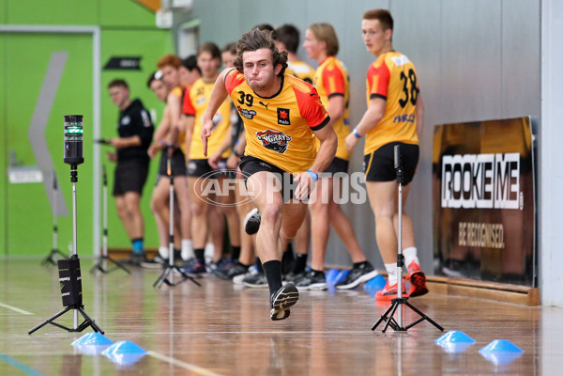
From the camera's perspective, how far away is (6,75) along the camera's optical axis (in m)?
29.0

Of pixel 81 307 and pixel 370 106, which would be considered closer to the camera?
pixel 81 307

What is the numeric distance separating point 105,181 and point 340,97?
6532mm

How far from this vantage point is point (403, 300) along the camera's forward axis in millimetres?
10875

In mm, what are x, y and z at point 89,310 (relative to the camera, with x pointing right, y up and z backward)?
(-1354, -864, -13672)

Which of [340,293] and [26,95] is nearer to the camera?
[340,293]

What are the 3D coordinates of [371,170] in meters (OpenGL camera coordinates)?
(0.68, 0.13, -14.70)

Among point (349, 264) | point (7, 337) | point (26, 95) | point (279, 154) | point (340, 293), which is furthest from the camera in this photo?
point (26, 95)

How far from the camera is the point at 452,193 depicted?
16.2 meters

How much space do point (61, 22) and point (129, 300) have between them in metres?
14.8

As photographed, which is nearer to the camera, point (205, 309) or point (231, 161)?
point (205, 309)

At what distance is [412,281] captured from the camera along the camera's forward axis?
13.9m

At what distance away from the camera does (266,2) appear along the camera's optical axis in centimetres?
2403

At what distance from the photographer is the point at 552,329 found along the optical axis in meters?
11.4

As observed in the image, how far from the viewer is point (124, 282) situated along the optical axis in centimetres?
1930

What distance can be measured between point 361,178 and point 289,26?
200 centimetres

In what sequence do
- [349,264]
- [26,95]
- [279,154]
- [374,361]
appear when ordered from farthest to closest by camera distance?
[26,95], [349,264], [279,154], [374,361]

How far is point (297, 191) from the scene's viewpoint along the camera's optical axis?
11.2 metres

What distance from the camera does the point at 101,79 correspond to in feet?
96.8

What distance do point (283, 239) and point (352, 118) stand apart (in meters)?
5.09

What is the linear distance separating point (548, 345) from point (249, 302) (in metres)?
4.99

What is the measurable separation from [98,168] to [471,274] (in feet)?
47.6

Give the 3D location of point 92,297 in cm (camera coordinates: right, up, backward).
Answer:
(-154, -89, -1582)
